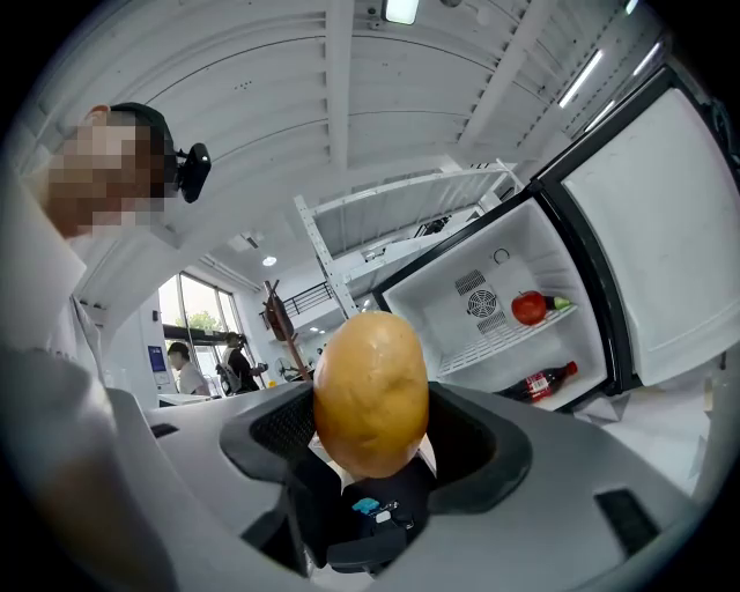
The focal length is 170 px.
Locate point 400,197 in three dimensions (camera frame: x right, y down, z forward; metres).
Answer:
(0.199, -0.658, 1.075)

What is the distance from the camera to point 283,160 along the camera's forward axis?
1287mm

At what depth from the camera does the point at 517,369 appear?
0.32m

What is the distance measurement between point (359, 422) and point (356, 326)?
5.1 centimetres

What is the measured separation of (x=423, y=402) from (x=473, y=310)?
0.48 metres

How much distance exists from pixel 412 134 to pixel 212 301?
612.5 cm

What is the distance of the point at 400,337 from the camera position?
93 mm

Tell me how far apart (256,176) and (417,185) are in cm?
146.2

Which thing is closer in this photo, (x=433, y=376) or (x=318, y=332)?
(x=433, y=376)

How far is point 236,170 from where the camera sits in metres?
1.11

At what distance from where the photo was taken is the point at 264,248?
15.485 feet

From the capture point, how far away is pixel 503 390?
1.075 feet

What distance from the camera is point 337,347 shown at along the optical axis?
0.304ft

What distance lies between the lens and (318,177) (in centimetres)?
154.3

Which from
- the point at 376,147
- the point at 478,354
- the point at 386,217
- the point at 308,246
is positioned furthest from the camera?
the point at 308,246

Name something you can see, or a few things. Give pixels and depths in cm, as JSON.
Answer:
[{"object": "potato", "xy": [370, 394], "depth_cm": 7.8}, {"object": "open fridge", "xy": [509, 290], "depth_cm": 42.5}]

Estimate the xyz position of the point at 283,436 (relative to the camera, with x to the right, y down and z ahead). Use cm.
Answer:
(-4.2, 6.9, 6.6)

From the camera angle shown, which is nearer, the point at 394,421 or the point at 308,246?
the point at 394,421
